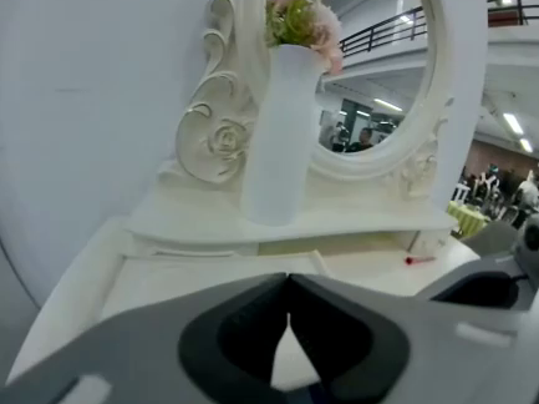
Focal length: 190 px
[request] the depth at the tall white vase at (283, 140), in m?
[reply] Around 0.241 metres.
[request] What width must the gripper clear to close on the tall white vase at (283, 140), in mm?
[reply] Something like 88 millimetres.
